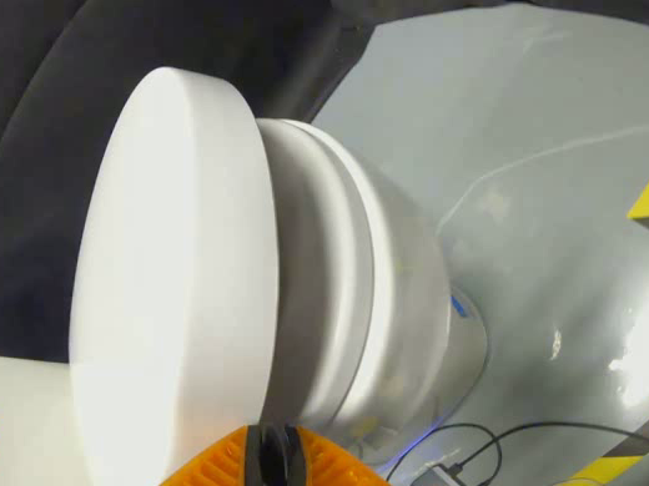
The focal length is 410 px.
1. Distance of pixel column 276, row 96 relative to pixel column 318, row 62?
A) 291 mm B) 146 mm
B
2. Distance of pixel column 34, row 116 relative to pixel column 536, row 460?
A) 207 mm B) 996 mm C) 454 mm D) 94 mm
B
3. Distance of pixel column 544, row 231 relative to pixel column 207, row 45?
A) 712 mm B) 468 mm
A
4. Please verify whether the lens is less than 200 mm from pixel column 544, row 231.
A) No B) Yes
A
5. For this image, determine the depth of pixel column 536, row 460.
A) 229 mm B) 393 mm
B
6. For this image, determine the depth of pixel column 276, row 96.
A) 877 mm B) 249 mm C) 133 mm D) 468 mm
A
